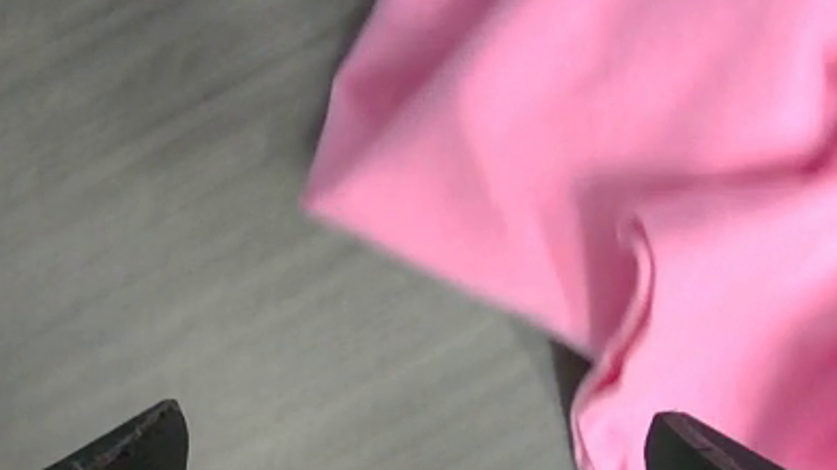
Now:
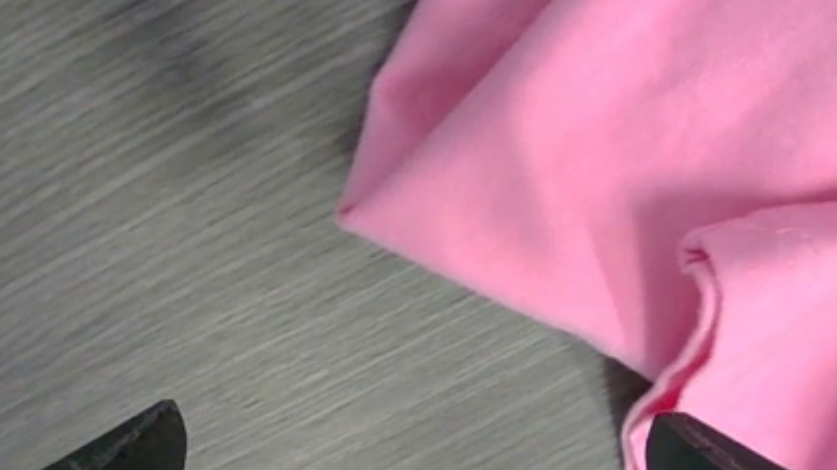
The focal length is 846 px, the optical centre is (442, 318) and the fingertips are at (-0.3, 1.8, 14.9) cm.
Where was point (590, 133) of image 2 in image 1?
[534, 121]
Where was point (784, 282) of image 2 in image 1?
[713, 261]
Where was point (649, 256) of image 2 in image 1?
[590, 238]
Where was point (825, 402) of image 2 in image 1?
[759, 381]
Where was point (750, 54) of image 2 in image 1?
[673, 50]
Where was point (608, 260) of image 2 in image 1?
[553, 241]
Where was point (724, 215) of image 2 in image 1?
[655, 197]
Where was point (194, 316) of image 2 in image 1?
[165, 301]
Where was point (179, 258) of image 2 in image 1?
[151, 244]
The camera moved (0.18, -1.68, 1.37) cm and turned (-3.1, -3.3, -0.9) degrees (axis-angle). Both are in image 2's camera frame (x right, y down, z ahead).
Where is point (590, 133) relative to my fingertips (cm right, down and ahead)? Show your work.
In image 1: (534, 121)
Lens distortion: small
With the camera's turn undone = (534, 121) rotated by (3.1, 3.3, 0.9) degrees = (589, 72)
Disparity in y = 72 - 133 = -61 px
Pixels from centre = 72 - 318 = -246 px
Depth = (focal length · move down - pixels from centre · move ahead) / disparity = (846 · (-1.68) - (-246) · 1.37) / (-61) = (-1421.28 - (-337.02)) / (-61) = -1084.26 / (-61) = 17.8 cm
Right of the camera = (x - centre x) · depth / focal length = (590 - 442) · 17.8 / 846 = 3.1 cm
Down from the camera = (y - centre y) · depth / focal length = (133 - 318) · 17.8 / 846 = -3.9 cm
From the fingertips = (right, down, depth) - fingertips = (3.1, -3.9, 17.8) - (-0.3, 1.8, 14.9) = (3.4, -5.7, 2.9) cm
Would the fingertips close on that exact spot? no
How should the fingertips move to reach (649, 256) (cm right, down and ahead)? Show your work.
In image 1: (590, 238)
Lens distortion: small
With the camera's turn undone = (590, 238) rotated by (3.1, 3.3, 0.9) degrees = (644, 193)
Disparity in y = 193 - 256 = -63 px
Pixels from centre = 193 - 318 = -125 px
Depth = (focal length · move down - pixels from centre · move ahead) / disparity = (846 · (-1.68) - (-125) · 1.37) / (-63) = (-1421.28 - (-171.25)) / (-63) = -1250.03 / (-63) = 19.8 cm
Right of the camera = (x - centre x) · depth / focal length = (649 - 442) · 19.8 / 846 = 4.8 cm
Down from the camera = (y - centre y) · depth / focal length = (256 - 318) · 19.8 / 846 = -1.5 cm
From the fingertips = (right, down, depth) - fingertips = (4.8, -1.5, 19.8) - (-0.3, 1.8, 14.9) = (5.1, -3.3, 4.9) cm
Would the fingertips close on that exact spot? no
